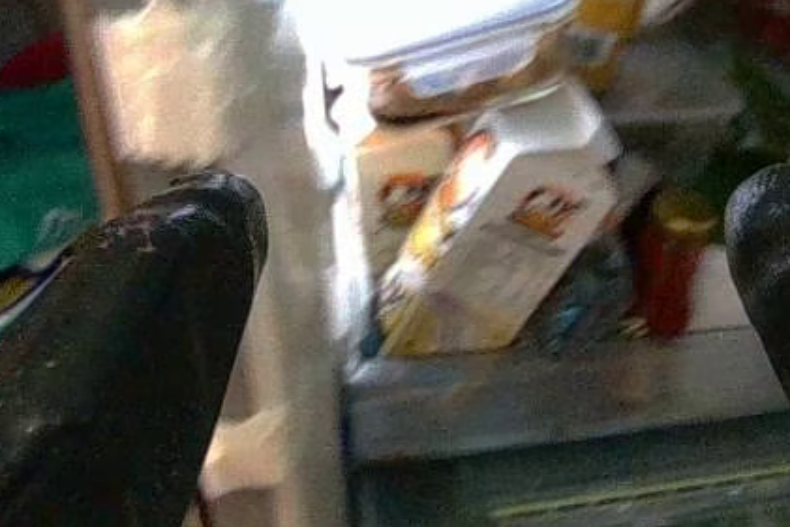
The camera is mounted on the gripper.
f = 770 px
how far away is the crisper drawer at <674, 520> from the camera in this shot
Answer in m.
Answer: ~0.512 m
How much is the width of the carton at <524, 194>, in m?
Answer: ~0.090 m
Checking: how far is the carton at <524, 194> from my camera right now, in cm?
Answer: ~41.3 cm
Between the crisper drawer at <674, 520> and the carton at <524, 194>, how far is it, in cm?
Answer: ~26.7 cm
